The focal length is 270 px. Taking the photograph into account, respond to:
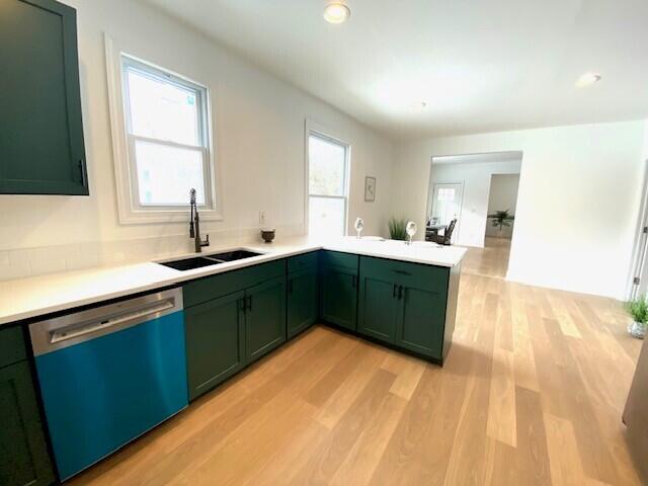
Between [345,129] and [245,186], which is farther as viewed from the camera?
[345,129]

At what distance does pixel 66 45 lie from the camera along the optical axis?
1.25m

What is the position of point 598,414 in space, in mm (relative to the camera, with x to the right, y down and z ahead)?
(1738, 1085, 1697)

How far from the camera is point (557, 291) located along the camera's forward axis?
4133 mm

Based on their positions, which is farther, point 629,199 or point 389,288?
point 629,199

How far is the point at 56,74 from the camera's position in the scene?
123cm

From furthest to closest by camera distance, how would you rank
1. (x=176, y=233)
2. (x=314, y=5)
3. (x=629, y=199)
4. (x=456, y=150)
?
(x=456, y=150) → (x=629, y=199) → (x=176, y=233) → (x=314, y=5)

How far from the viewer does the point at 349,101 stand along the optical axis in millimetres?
3395

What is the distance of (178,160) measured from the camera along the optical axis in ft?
6.91

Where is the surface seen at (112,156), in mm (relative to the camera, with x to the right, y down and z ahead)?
(-1337, -548, 1700)

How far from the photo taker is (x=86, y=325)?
1.16 m

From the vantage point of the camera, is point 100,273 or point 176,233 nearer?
point 100,273

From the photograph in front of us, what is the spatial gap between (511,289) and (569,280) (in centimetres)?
93

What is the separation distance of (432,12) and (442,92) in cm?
141

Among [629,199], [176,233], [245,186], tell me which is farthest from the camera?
[629,199]

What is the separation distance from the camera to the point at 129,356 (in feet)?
4.29

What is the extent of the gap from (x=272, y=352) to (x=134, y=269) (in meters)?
1.23

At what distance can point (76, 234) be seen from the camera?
159cm

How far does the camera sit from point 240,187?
2.51 meters

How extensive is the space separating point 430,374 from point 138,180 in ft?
8.42

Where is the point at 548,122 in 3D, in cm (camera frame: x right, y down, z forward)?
(322, -174, 385)

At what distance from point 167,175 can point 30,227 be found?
843 mm

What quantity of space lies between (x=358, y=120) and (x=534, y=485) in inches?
166
